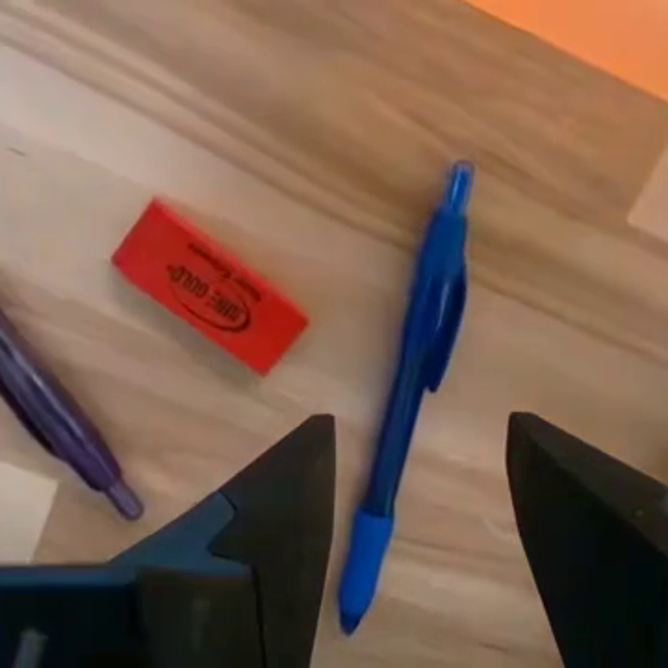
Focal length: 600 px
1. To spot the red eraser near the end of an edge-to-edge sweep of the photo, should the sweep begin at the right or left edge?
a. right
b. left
a.
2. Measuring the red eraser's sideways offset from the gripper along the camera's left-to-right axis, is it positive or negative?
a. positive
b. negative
b.
